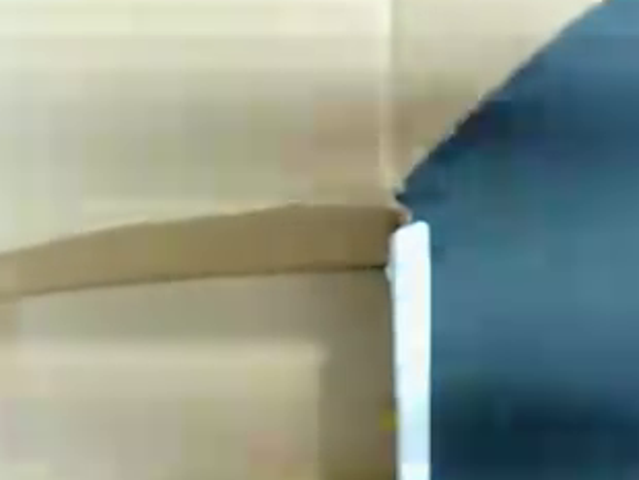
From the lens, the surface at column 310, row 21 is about 12.2 cm away.
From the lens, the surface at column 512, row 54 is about 10.9 cm away.
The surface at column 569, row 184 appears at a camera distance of 9.9 cm.
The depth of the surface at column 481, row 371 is 9.5 cm.
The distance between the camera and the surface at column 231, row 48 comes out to 12.4 cm.
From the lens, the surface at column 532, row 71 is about 10.7 cm away.
